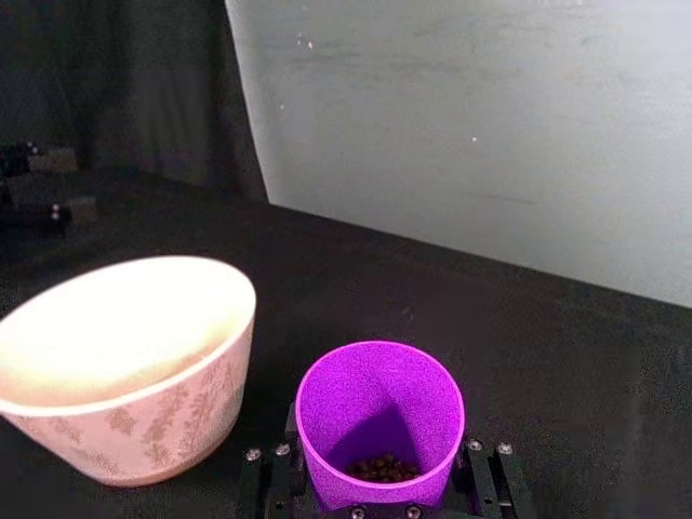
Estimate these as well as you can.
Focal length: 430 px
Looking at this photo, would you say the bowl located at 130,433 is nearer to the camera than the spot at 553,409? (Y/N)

Y.

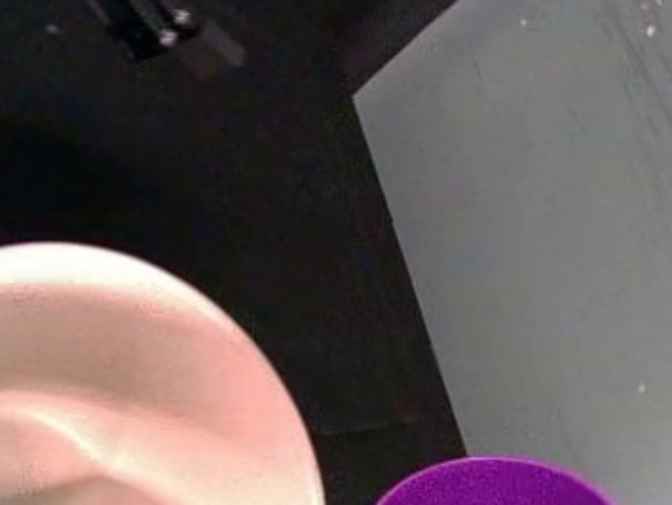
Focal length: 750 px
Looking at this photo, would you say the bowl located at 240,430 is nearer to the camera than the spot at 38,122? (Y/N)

Y.

